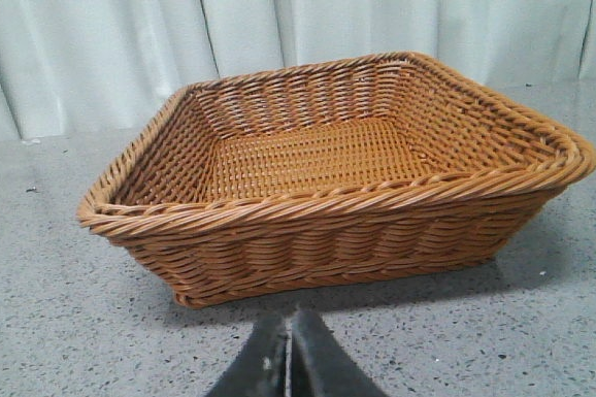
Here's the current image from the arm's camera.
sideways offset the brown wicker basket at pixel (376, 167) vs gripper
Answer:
Looks like 7.5cm to the right.
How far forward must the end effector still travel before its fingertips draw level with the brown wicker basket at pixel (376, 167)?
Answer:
That'd be 28.1cm.
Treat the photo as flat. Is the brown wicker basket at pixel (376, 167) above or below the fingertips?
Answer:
In the photo, the brown wicker basket at pixel (376, 167) is above the fingertips.
